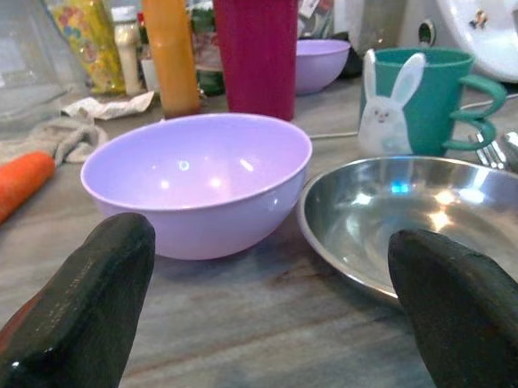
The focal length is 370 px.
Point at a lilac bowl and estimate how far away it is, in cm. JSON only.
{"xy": [198, 182], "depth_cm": 27.2}
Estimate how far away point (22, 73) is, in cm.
54.2
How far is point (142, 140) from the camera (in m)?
0.262
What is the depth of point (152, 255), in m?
0.100
